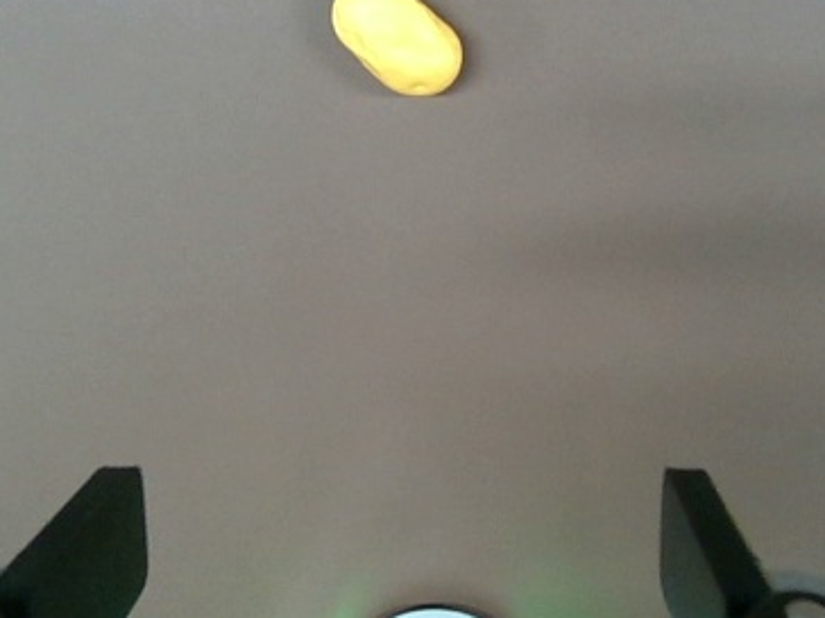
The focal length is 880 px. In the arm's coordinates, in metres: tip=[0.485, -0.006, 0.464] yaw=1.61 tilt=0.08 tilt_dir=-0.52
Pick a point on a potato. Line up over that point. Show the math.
Potato: pixel (400, 39)
Where the gripper would land: (474, 181)
Offset right in the image ≈ -0.042 m
Offset up in the image ≈ 0.098 m
Image right, in the arm's axes = (cos(yaw), sin(yaw)) = (cos(1.61), sin(1.61)) = (-0.039, 0.999)
Image up, in the arm's axes = (-sin(yaw), cos(yaw)) = (-0.999, -0.039)
Move = offset right * image right + offset up * image up = -0.042 * (-0.039, 0.999) + 0.098 * (-0.999, -0.039) = (-0.096, -0.046) m
Target = tip + move = (0.485, -0.006) + (-0.096, -0.046) = (0.389, -0.052) m
Distance to move = sqrt((-0.096)^2 + (-0.046)^2) = 0.106 m
Lined up before the move (within 0.02 m)? 0.106 >= 0.02, so no
